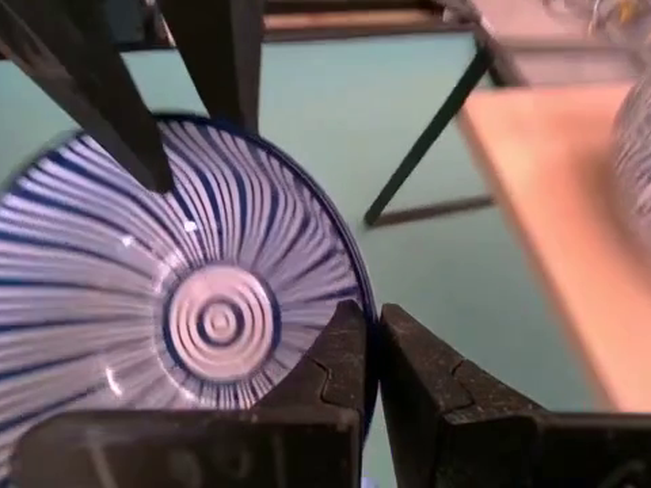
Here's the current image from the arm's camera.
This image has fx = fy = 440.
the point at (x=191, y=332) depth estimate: 0.125 metres
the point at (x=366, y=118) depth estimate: 0.419 metres
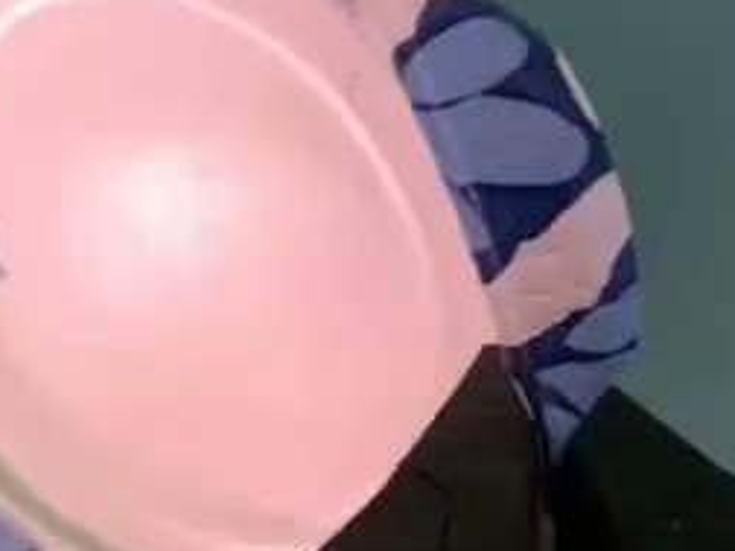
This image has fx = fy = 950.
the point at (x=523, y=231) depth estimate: 0.086 metres
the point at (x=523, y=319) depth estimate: 0.087 metres
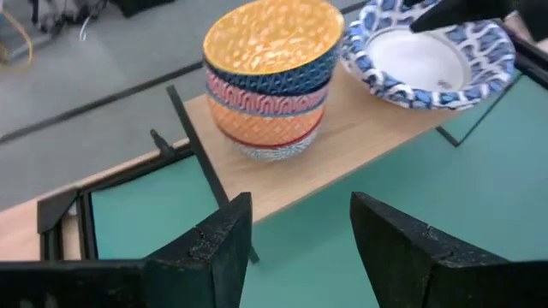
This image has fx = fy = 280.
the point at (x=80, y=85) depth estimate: 1.766 metres
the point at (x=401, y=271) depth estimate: 0.071 metres
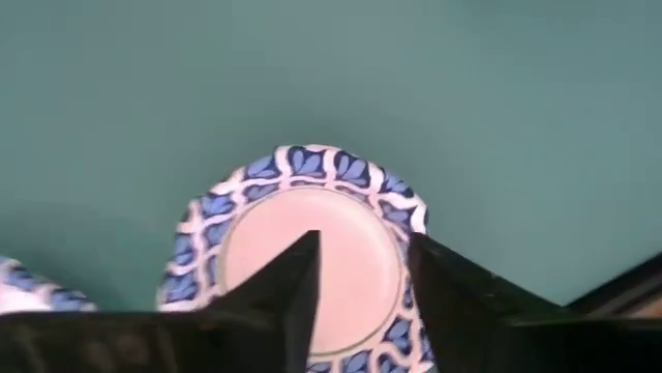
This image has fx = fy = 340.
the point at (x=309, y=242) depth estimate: 0.095 metres
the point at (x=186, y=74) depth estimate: 0.204 metres
